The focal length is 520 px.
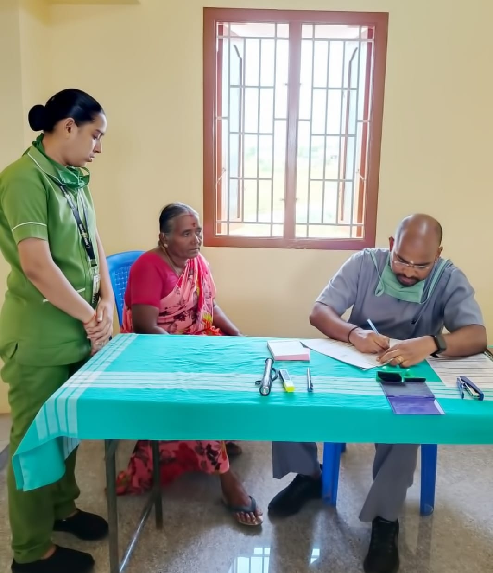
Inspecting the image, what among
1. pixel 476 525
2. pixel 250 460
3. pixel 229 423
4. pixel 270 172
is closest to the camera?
pixel 229 423

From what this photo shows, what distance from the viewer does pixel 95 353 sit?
163cm

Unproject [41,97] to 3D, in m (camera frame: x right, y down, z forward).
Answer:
(-1.01, -0.93, 2.54)

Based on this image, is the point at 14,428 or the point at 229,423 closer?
the point at 229,423

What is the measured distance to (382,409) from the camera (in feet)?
4.09

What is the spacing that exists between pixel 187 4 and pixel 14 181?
166 cm

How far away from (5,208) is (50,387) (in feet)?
1.75

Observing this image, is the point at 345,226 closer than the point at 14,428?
No

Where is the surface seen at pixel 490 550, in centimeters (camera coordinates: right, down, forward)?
(83, 90, 176)

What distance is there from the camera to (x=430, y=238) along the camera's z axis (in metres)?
1.74

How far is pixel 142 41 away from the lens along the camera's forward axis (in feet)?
8.57

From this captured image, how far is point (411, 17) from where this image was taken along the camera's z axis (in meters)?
2.57

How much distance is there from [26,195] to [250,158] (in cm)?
167

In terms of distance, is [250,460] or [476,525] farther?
[250,460]

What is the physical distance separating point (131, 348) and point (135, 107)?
155 centimetres

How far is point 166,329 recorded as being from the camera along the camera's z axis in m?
2.12

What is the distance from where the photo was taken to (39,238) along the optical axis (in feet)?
4.58

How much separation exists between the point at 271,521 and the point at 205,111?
1967 mm

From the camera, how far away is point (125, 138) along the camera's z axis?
8.90 ft

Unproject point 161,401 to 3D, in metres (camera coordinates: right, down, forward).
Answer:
(-0.21, 0.28, 1.26)

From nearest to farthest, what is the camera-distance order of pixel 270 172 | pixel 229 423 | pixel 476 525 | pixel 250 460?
pixel 229 423 → pixel 476 525 → pixel 250 460 → pixel 270 172

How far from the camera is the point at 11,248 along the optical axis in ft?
4.82

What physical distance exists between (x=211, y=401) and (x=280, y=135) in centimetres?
191
